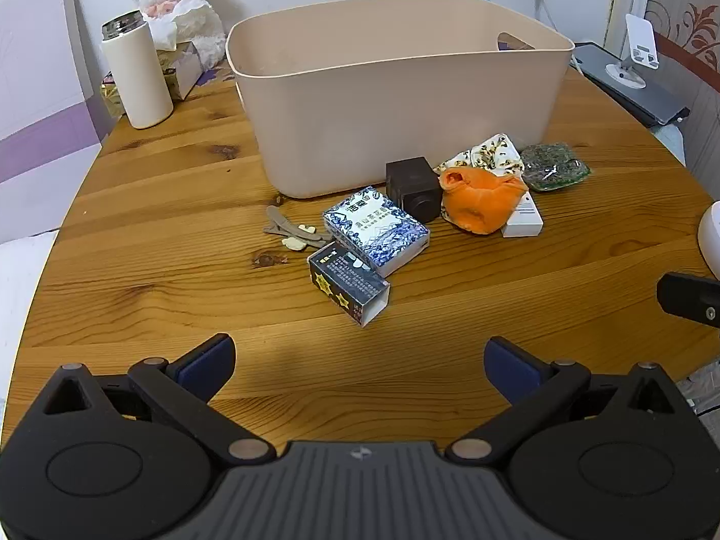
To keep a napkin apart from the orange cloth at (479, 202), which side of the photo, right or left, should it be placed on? left
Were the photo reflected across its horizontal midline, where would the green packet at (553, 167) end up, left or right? right
